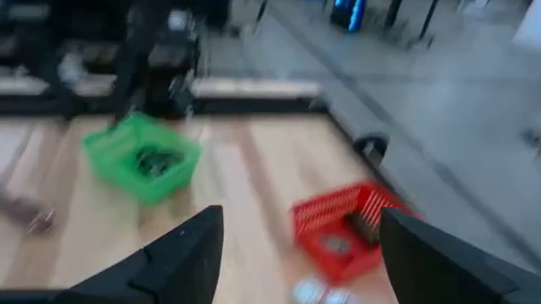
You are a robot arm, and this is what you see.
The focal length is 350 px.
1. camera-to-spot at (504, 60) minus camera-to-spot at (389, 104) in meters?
1.78 meters
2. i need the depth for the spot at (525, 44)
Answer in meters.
5.31 meters
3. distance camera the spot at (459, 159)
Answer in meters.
2.57 meters
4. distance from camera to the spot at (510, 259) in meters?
1.78 meters
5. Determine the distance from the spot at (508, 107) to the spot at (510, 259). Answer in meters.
2.33 meters
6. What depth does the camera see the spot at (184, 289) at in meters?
0.07 meters
